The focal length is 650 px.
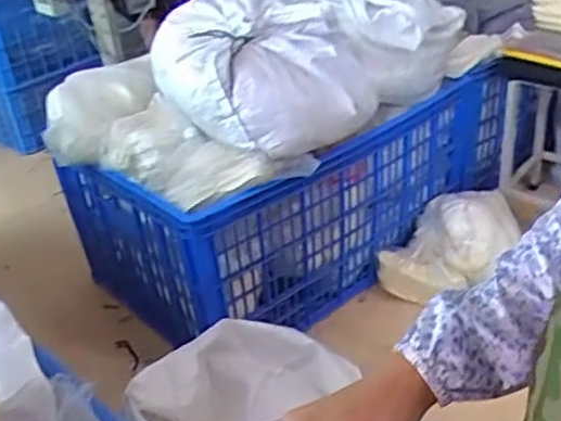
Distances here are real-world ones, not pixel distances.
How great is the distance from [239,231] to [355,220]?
0.39 m

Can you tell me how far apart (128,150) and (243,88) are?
0.29m

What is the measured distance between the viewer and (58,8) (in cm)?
231.2

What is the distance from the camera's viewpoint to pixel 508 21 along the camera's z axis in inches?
82.11

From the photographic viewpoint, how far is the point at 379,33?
5.235 ft

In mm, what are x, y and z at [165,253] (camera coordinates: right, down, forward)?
(-263, 98, 1507)

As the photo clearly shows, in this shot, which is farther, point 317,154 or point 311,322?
point 311,322

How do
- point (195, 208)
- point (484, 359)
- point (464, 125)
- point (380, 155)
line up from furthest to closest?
1. point (464, 125)
2. point (380, 155)
3. point (195, 208)
4. point (484, 359)

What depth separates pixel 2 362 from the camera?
0.75m

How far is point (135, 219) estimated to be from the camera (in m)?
1.54

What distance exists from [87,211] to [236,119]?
0.66m

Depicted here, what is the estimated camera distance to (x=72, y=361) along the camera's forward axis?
1712 millimetres

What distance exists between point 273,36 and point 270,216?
0.41m

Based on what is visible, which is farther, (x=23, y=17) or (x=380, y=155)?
(x=23, y=17)

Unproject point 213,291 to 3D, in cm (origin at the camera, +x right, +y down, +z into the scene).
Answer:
(-15.5, 18.6, 151.2)

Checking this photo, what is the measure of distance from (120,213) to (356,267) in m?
0.65

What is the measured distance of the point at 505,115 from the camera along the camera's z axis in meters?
2.01

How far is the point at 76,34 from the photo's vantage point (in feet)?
8.12

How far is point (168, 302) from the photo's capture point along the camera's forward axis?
163.7 centimetres

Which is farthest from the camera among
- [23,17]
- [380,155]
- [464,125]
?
[23,17]

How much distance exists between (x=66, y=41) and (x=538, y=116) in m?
1.72

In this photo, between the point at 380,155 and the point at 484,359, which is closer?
the point at 484,359

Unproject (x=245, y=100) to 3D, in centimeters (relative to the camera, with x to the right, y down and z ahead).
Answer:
(-7.3, -23.2, 137.8)
